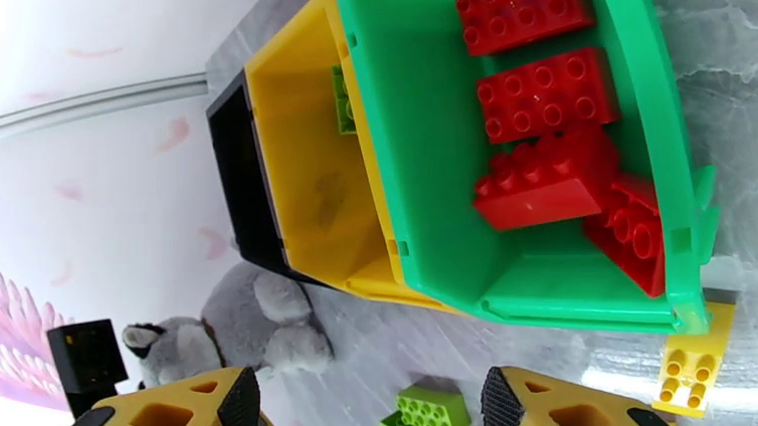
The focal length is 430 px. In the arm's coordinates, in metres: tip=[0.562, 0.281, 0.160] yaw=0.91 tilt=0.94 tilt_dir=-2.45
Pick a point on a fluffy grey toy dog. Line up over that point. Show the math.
Fluffy grey toy dog: at (253, 325)
Spot straight below the gripper: (597, 244)
Gap right in the picture ≈ -0.312 m
Gap up in the picture ≈ -0.207 m
Picture right, in the arm's axes = (cos(yaw), sin(yaw)) = (cos(0.91), sin(0.91)) = (0.614, 0.790)
Picture up, in the arm's axes = (-sin(yaw), cos(yaw)) = (-0.790, 0.614)
Move = gap right × picture right + gap up × picture up = -0.312 × (0.614, 0.790) + (-0.207) × (-0.790, 0.614) = (-0.028, -0.374) m
Target = tip + move = (0.562, 0.281) + (-0.028, -0.374) = (0.534, -0.093) m
Distance to move = √((-0.028)² + (-0.374)²) = 0.375 m
Lined up to begin with (within 0.02 m)? 0.375 ≥ 0.02, so no
